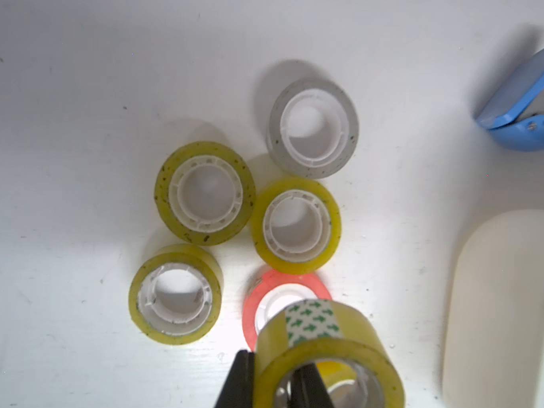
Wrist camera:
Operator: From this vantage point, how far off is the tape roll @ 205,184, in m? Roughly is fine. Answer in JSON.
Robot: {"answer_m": 0.15}
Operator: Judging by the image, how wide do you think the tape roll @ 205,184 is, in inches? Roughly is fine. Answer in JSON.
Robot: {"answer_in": 2}
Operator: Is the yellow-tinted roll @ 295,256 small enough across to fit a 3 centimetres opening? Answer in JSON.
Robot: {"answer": false}
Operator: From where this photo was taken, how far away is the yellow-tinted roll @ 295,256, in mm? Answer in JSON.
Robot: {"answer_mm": 143}
